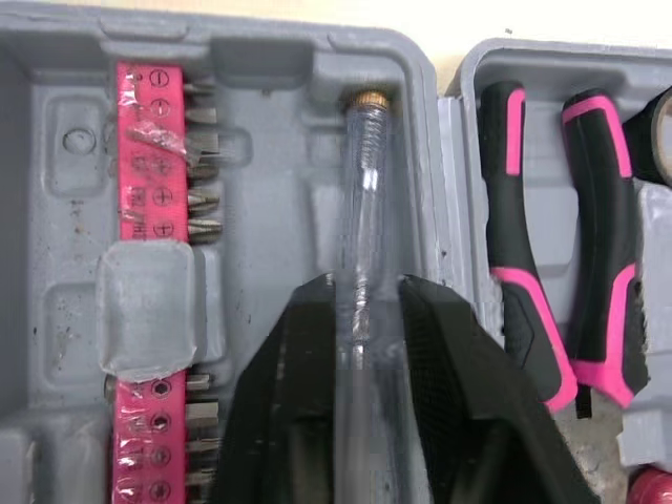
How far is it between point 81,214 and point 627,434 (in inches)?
6.62

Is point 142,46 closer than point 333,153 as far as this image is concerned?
Yes

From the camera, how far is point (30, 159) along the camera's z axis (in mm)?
104

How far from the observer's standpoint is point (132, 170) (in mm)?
96

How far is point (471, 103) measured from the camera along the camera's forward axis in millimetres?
114

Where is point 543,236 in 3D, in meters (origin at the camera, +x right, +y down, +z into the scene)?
(0.066, -0.005, 0.129)

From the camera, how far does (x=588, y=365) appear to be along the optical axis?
0.388ft

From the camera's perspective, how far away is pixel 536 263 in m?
0.128

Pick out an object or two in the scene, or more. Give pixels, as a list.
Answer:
- clear-plastic screwdriver (365, 189)

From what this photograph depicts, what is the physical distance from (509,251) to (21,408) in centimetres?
13.0

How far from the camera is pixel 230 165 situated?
112 millimetres

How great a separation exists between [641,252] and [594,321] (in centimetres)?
2.7

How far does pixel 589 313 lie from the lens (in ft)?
0.404

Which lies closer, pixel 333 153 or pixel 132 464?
pixel 132 464

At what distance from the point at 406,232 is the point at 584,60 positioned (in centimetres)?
8.1

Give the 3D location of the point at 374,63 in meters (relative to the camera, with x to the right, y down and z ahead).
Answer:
(0.010, -0.050, 0.109)

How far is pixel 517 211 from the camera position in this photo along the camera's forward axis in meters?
0.116
